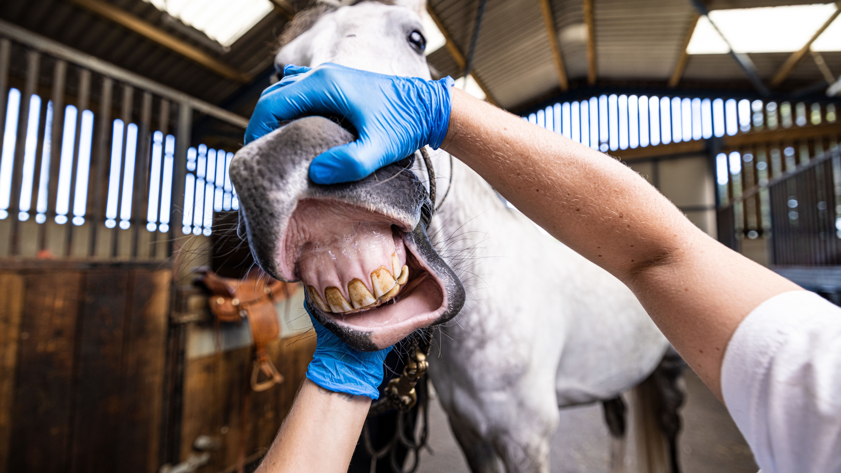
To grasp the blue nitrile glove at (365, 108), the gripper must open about 10.1 centimetres.
